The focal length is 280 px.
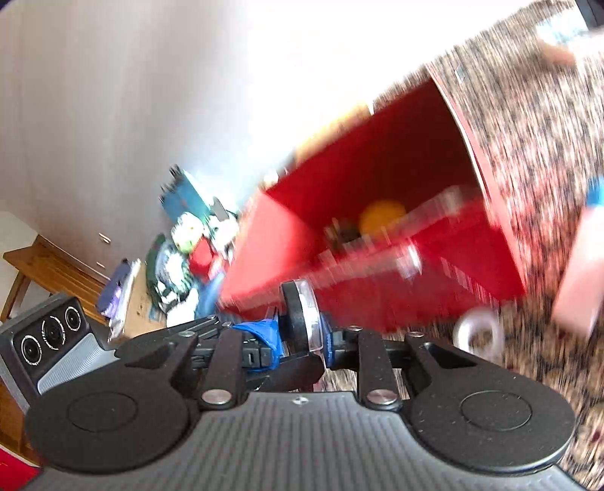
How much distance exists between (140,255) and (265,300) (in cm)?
155.1

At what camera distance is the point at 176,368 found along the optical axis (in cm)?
6.5

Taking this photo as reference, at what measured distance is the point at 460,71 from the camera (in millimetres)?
372

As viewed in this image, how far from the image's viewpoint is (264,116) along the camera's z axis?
27.70 inches

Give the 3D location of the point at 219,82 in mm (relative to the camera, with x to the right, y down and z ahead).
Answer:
(-216, -431, 631)

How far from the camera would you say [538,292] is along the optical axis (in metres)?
0.162

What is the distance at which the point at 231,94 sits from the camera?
658 mm

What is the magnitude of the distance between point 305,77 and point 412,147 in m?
0.435

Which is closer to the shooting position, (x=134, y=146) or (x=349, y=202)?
(x=349, y=202)

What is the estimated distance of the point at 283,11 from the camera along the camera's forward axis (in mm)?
460

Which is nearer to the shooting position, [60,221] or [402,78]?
[402,78]

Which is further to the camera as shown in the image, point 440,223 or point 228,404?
point 440,223

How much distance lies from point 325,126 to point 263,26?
306 mm

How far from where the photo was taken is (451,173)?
0.976 ft

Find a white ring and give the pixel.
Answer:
(478,332)

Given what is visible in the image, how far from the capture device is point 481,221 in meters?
0.117

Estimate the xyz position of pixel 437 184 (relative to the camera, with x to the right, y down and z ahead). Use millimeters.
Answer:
(167, -74, 310)

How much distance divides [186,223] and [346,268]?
81.7cm
